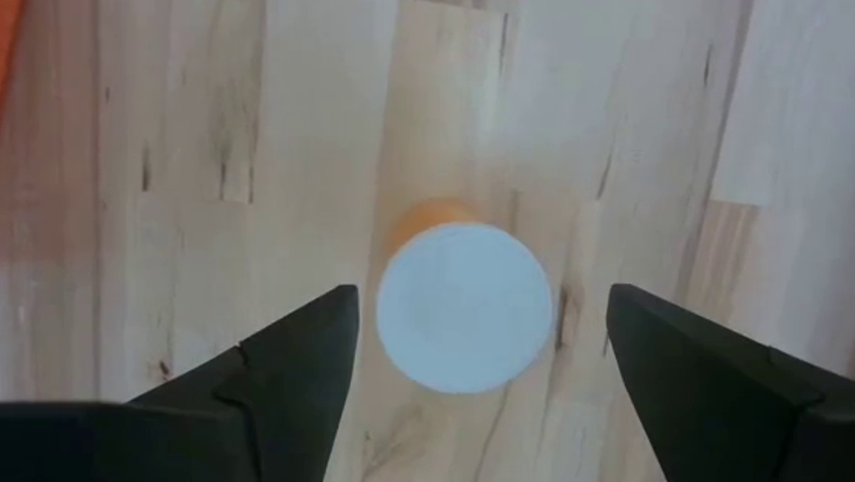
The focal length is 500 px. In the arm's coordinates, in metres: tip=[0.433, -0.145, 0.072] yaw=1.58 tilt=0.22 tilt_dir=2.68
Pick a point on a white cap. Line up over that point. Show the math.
White cap: at (464, 290)
Spot straight below the gripper: (473, 283)
Error right in the picture ≈ -0.003 m
Error up in the picture ≈ -0.002 m
Picture right, in the arm's axes = (cos(yaw), sin(yaw)) = (cos(1.58), sin(1.58)) = (-0.009, 1.000)
Picture up, in the arm's axes = (-sin(yaw), cos(yaw)) = (-1.000, -0.009)
Move = error right * picture right + error up * picture up = -0.003 * (-0.009, 1.000) + (-0.002) * (-1.000, -0.009) = (0.002, -0.003) m
New position = tip + move = (0.433, -0.145) + (0.002, -0.003) = (0.435, -0.148) m
Distance to move = sqrt(0.002^2 + (-0.003)^2) = 0.004 m
Already lined up (within 0.02 m)? 0.004 < 0.02, so yes
